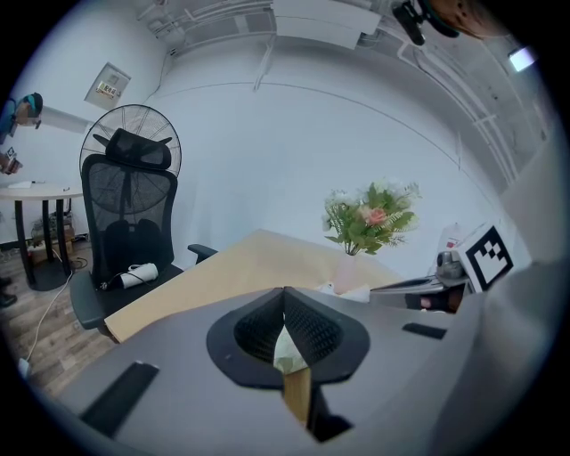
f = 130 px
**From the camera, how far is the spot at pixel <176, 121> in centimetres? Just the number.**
102.9

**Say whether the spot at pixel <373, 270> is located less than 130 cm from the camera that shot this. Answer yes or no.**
yes

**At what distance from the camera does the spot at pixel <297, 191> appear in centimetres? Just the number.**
102.3

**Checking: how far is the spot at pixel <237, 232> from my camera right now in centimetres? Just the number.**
109.1

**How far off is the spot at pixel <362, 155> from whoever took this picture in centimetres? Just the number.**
95.8

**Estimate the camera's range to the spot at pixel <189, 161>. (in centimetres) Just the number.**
106.3

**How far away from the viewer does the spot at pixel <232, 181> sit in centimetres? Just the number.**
105.3

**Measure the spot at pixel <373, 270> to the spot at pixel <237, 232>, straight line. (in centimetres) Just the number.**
102.3

